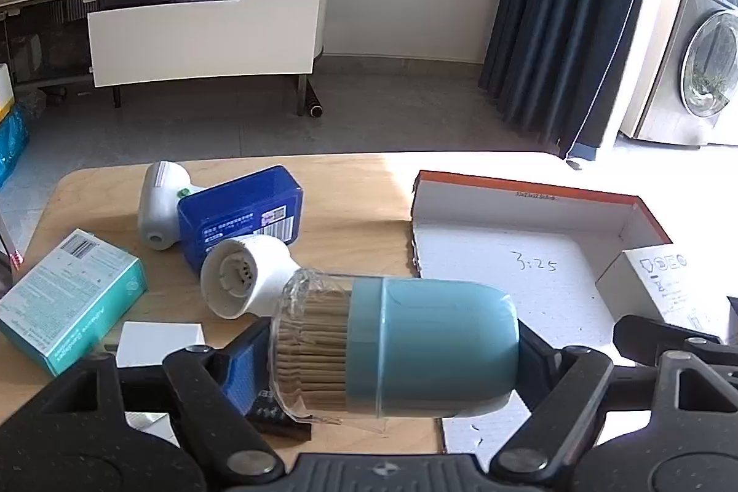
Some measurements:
In the camera view, does sliding the white plug away from the toothpick jar mean moving it right or left?
left
In a copy of this image mirrored left-to-right, is the toothpick jar to the right or left of the white gadget?
left
Suppose a laser rangefinder on the camera measures both. Which reflection returns sooner, the toothpick jar or the white gadget?
the toothpick jar
In normalised coordinates running from -1 at the left edge to +1 at the right edge, is the white box at (662, 284)'s horizontal coordinate positive or negative?
positive
